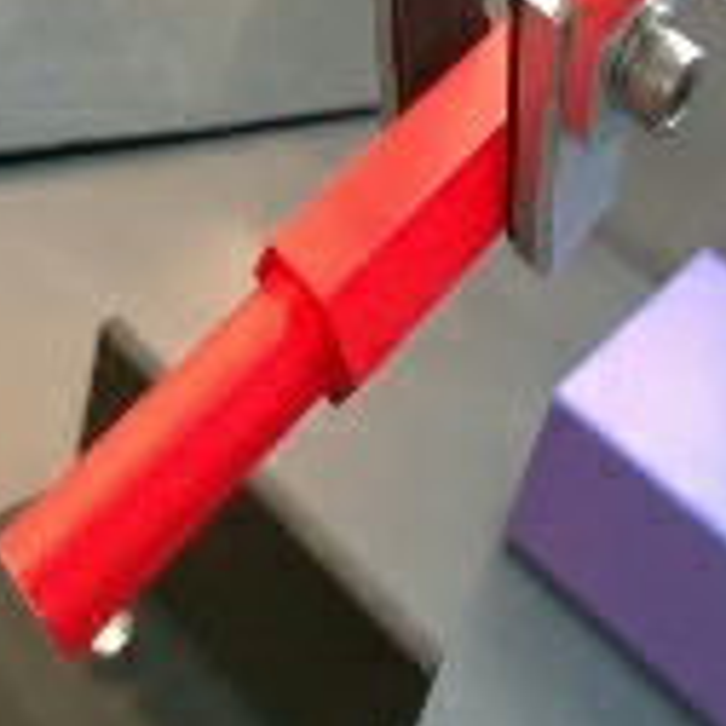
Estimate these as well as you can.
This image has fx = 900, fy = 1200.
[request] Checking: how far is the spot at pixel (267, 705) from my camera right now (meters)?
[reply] 0.245 m
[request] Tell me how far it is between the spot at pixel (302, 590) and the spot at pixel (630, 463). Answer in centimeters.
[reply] 13.3 cm
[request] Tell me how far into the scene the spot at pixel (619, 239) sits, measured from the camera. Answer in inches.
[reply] 23.6 in
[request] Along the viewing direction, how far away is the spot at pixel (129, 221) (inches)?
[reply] 16.0 in
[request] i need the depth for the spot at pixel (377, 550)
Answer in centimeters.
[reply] 31.6 cm
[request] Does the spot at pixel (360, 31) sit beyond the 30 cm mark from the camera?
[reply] yep
